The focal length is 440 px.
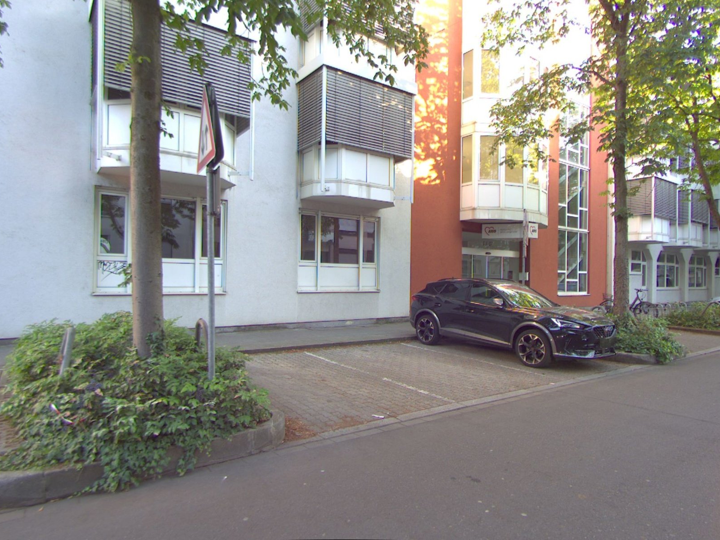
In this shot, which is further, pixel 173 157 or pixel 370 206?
pixel 370 206

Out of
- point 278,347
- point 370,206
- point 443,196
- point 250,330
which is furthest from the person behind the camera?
point 443,196

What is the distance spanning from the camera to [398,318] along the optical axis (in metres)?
13.7

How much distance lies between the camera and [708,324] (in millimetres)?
14020

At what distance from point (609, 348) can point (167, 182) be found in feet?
31.1

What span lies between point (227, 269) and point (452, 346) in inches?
215

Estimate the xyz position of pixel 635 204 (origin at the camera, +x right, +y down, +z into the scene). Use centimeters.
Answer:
(1345, -310, 2220)

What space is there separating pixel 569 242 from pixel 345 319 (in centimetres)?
1601

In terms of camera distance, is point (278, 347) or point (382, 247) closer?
point (278, 347)

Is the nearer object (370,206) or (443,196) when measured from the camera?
(370,206)

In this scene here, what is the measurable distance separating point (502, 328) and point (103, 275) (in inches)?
319

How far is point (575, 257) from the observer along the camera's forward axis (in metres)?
20.9

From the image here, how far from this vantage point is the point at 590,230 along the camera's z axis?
2145 cm

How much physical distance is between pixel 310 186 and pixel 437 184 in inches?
222

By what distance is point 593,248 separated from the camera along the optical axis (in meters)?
21.6

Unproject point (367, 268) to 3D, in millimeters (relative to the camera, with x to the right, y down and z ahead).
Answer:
(234, -47, 13113)

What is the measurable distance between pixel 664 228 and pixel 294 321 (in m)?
23.6

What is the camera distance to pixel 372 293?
13091 mm

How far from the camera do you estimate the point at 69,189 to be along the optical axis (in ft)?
27.8

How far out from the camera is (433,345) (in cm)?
973

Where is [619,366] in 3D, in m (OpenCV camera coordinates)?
(4.73, 1.68, 8.22)

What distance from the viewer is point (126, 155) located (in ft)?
13.1

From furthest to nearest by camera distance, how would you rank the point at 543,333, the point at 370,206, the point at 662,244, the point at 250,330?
the point at 662,244 → the point at 370,206 → the point at 250,330 → the point at 543,333
